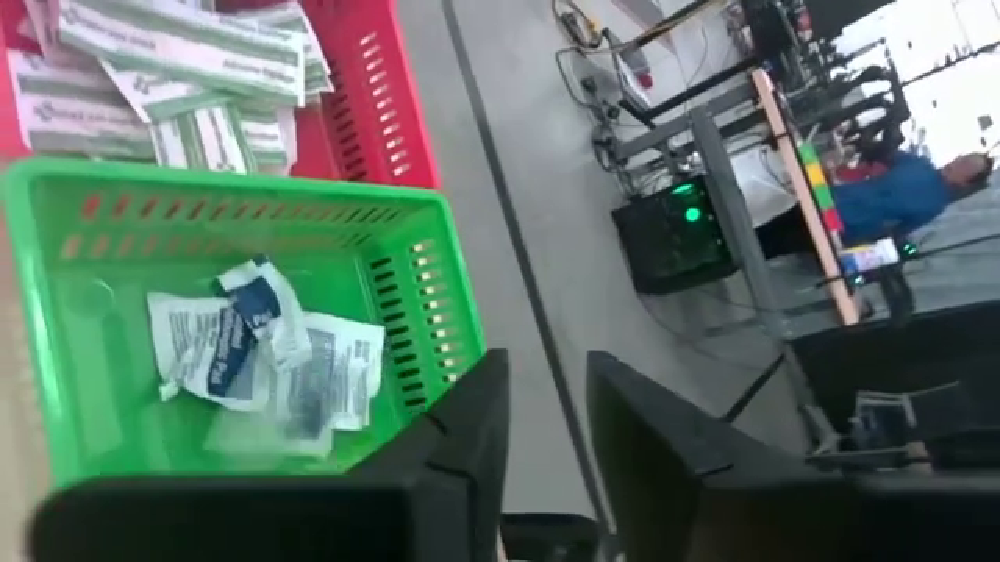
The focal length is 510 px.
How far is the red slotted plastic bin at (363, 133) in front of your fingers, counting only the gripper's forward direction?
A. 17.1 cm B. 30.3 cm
A
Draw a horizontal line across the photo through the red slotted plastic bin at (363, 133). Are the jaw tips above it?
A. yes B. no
B
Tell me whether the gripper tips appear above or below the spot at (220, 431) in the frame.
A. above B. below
A
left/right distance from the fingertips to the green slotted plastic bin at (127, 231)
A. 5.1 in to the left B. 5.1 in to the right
A
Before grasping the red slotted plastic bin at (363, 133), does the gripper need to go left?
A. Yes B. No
A
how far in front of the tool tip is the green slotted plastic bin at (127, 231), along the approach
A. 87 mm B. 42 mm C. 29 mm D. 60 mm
D
